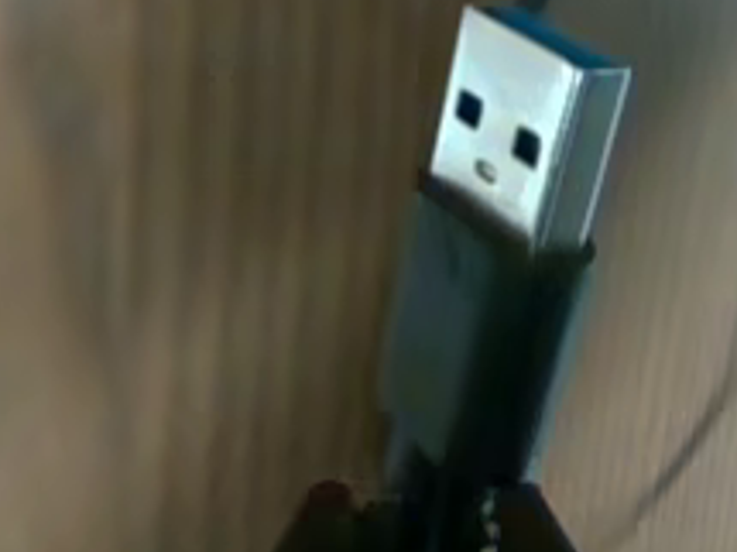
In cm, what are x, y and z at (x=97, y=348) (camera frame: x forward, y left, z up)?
(16.1, 3.8, -1.0)

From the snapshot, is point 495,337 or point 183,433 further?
point 183,433

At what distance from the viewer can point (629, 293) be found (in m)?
0.214

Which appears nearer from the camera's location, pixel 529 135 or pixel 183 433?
pixel 529 135

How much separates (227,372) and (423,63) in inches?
2.20

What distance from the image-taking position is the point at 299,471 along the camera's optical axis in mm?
190

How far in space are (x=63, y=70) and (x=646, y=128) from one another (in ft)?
0.349

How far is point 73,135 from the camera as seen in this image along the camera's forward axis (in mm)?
147

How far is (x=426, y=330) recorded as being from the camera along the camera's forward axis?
85 mm

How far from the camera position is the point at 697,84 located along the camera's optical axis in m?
0.202

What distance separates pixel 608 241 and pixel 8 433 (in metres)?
0.108

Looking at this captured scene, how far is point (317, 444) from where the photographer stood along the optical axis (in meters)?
0.189

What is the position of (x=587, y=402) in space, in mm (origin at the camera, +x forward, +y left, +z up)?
(220, -43, -24)

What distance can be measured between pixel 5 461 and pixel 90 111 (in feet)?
0.168

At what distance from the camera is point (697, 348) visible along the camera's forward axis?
0.763 feet

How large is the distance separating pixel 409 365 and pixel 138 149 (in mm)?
76

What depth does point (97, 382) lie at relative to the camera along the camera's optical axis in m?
0.163

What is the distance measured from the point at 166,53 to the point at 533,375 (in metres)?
0.086

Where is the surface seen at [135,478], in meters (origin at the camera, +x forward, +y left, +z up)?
(0.173, 0.035, -0.030)

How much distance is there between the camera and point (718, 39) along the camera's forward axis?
0.658 feet
